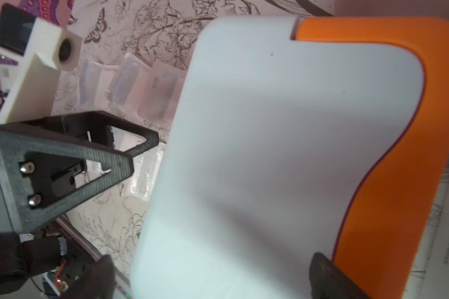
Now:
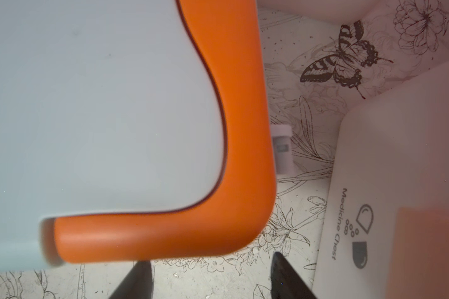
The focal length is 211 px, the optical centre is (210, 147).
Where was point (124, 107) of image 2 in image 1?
[266, 110]
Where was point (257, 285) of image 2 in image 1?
hidden
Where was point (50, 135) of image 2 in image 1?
[224, 126]
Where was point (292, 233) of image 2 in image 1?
hidden
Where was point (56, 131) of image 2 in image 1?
[227, 123]
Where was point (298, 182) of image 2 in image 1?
hidden
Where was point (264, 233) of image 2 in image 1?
hidden
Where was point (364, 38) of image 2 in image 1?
out of view
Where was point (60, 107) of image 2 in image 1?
[230, 111]
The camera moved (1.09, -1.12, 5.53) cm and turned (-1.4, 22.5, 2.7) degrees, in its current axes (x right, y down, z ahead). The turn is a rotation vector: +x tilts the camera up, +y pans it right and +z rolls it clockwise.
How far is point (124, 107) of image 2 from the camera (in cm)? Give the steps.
In image 1: (266, 110)
Lens distortion: small
With the camera's turn undone = (266, 110) rotated by (1.4, -22.5, -2.7) degrees = (180, 105)
Shift in x = 180 - 124 = 56 px
Pixels from centre = 180 - 210 = -30 px
Depth = (focal length * move right - pixels from centre * move ahead) / shift = (211 * 1.09 - (-30) * 5.53) / 56 = (229.99 - (-165.9)) / 56 = 395.89 / 56 = 7.1 cm
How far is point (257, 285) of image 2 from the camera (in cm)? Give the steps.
In image 1: hidden, so can't triangulate
Depth ≈ 21.2 cm
